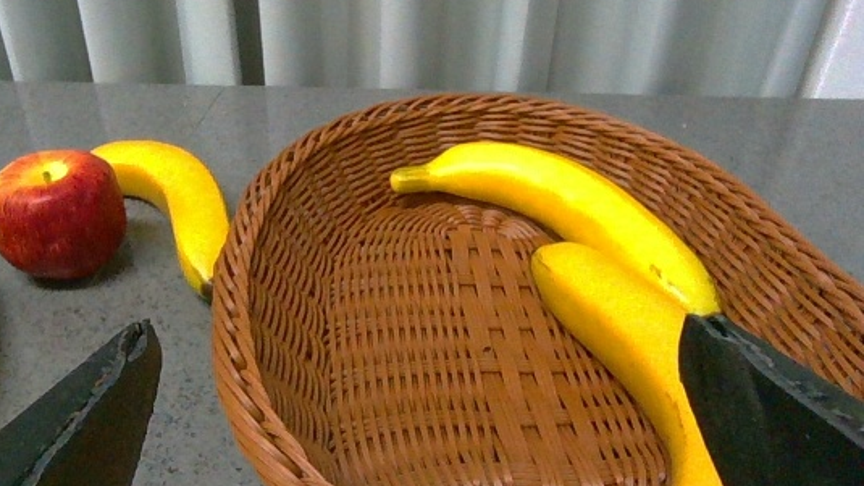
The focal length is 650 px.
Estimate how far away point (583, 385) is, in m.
0.284
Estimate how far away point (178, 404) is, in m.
0.288
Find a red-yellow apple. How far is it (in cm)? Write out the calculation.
Pixel: (54, 202)
Edges: (55, 150), (55, 278)
Size in pixels = 278 - 150 = 128 px
Real size ~ 7.2 cm
Depth = focal length * real size / size in pixels = 650 * 7.2 / 128 = 36.6 cm
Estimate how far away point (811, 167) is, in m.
0.488
